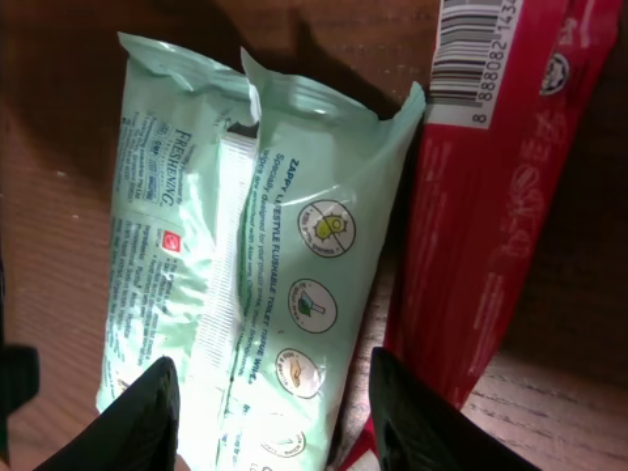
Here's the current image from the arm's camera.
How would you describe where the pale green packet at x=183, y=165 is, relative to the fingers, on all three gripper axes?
Left by 2 cm, up by 4 cm and forward by 3 cm

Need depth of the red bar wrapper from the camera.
Approximately 8 cm

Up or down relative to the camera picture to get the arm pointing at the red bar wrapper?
Up

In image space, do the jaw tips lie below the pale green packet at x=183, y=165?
Yes

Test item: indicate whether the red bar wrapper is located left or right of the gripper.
Right

